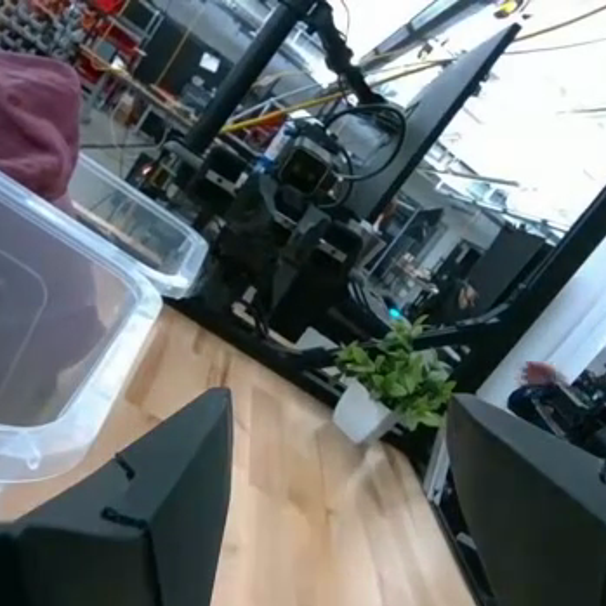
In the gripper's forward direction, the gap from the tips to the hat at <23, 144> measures 12in.
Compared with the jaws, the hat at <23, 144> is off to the left.
